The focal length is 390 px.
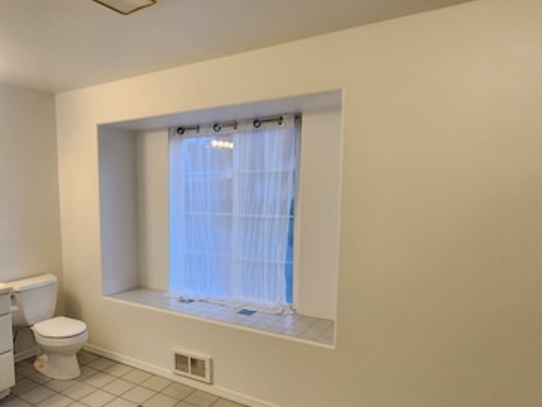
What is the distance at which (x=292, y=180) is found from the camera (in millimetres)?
2863

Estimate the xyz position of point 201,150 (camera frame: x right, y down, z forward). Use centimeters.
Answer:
(-58, -41, 310)

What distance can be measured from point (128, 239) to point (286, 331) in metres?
1.64

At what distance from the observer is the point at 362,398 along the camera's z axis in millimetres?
2197

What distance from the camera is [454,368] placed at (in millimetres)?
2036

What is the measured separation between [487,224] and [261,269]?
1.45 metres

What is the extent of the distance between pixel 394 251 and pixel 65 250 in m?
2.59

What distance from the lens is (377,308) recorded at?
2163mm

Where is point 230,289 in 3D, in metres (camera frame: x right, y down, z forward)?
(-0.35, 0.68, 3.03)

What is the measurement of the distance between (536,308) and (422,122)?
37.6 inches

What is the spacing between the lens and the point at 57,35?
193cm

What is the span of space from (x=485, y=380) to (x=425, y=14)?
67.6 inches

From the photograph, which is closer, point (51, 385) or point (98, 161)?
point (51, 385)

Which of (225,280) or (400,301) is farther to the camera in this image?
(225,280)

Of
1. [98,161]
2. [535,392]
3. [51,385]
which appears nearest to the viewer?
[535,392]

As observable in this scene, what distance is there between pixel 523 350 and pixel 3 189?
326cm

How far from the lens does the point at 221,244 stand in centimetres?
307

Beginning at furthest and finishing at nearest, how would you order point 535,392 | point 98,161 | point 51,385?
1. point 98,161
2. point 51,385
3. point 535,392

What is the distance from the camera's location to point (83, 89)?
2927 millimetres

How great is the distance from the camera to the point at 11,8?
5.33 feet

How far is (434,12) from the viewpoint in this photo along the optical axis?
207cm

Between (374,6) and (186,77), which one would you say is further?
(186,77)

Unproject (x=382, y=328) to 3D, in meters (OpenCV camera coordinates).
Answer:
(0.54, 0.66, 2.15)
